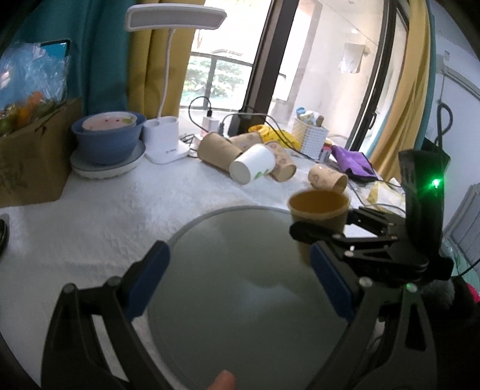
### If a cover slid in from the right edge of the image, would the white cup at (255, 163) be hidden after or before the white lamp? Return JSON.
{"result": "before"}

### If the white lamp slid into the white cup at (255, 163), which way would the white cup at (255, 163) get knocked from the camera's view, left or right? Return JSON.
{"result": "right"}

